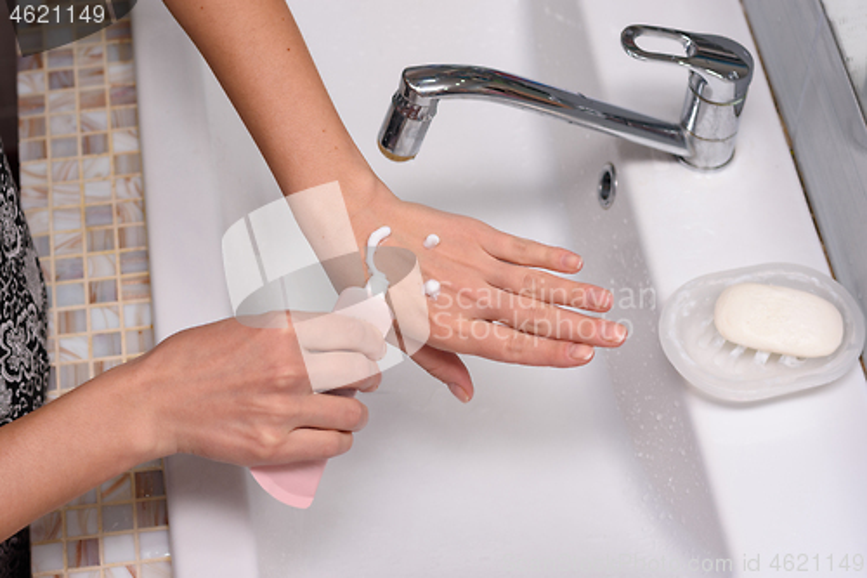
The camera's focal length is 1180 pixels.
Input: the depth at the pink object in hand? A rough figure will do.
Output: 70cm
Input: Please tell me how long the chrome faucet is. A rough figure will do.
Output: 22cm
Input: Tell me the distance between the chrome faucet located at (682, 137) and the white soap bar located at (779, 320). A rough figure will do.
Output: 15cm
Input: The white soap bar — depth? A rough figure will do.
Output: 69cm
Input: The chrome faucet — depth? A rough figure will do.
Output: 77cm
